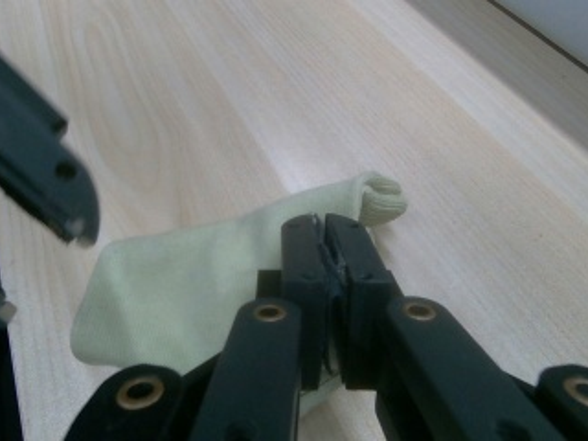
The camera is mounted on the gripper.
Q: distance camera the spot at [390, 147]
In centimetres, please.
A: 16.0 centimetres
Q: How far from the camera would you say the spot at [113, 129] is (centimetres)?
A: 17.6 centimetres
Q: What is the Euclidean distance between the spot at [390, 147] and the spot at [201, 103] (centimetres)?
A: 8.6 centimetres
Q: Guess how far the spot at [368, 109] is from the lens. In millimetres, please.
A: 170 millimetres
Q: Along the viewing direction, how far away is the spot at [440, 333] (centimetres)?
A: 6.0 centimetres
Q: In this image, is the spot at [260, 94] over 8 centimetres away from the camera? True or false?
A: true
